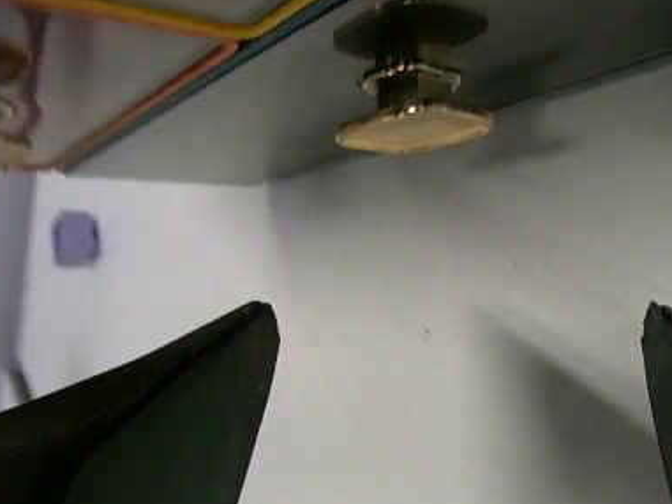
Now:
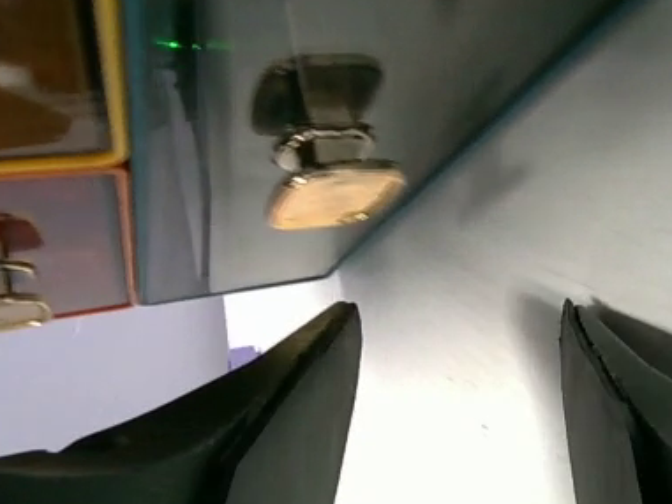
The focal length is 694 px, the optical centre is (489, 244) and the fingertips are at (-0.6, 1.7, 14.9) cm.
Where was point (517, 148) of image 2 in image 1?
[560, 121]
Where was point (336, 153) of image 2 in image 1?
[434, 91]
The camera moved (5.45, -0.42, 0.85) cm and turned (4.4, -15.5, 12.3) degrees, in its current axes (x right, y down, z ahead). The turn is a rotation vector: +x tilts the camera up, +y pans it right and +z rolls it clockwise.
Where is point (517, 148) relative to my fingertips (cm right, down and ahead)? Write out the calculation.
In image 1: (560, 121)
Lens distortion: small
Without the rotation = (560, 121) rotated by (-4.4, 15.5, -12.3) degrees = (732, 136)
Parallax in x = 732 - 517 = 215 px
Pixels from centre = 732 - 489 = 243 px
Depth = (focal length * move right - pixels from centre * move ahead) / parallax = (694 * 5.45 - 243 * 0.85) / 215 = (3782.3 - 206.55) / 215 = 3575.75 / 215 = 16.6 cm
Right of the camera = (x - centre x) * depth / focal length = (517 - 489) * 16.6 / 694 = 0.7 cm
Down from the camera = (y - centre y) * depth / focal length = (148 - 244) * 16.6 / 694 = -2.3 cm
From the fingertips = (right, down, depth) - fingertips = (0.7, -2.3, 16.6) - (-0.6, 1.7, 14.9) = (1.3, -4.0, 1.7) cm
Between the fingers? no
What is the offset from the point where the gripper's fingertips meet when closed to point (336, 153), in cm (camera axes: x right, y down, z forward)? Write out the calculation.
In image 1: (434, 91)
Lens distortion: small
Without the rotation = (434, 91) rotated by (-4.4, 15.5, -12.3) degrees = (596, 140)
Parallax in x = 596 - 336 = 260 px
Pixels from centre = 596 - 489 = 107 px
Depth = (focal length * move right - pixels from centre * move ahead) / parallax = (694 * 5.45 - 107 * 0.85) / 260 = (3782.3 - 90.95) / 260 = 3691.35 / 260 = 14.2 cm
Right of the camera = (x - centre x) * depth / focal length = (336 - 489) * 14.2 / 694 = -3.1 cm
Down from the camera = (y - centre y) * depth / focal length = (153 - 244) * 14.2 / 694 = -1.9 cm
From the fingertips = (right, down, depth) - fingertips = (-3.1, -1.9, 14.2) - (-0.6, 1.7, 14.9) = (-2.5, -3.6, -0.7) cm
Between the fingers? no
